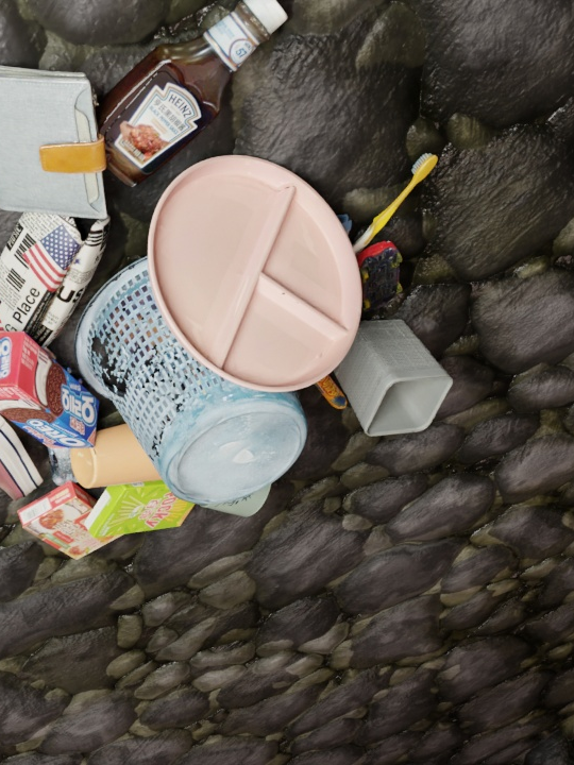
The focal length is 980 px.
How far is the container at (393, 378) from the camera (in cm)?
114.5
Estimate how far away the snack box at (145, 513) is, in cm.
120.1
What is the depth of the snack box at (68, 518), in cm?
119.5
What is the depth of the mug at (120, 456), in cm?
110.0
